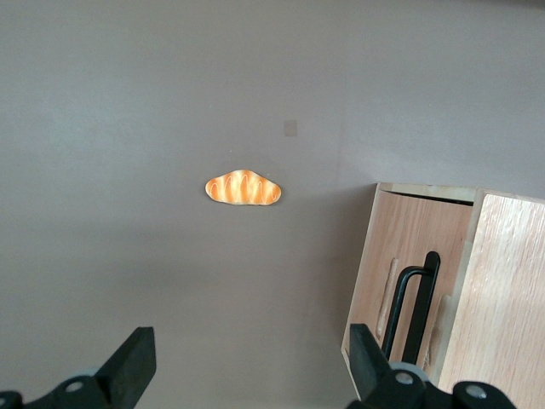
If I put my fingers on the left side of the slim black bar handle, from the camera's view, are they between the slim black bar handle and the roll?
Answer:
yes
Laying a cloth over one half of the frame, left or right, which half leaves the slim black bar handle uncovered?
Answer:
left
If the image is read out row by row starting from the top, is the roll reached before the slim black bar handle?
Answer:
yes
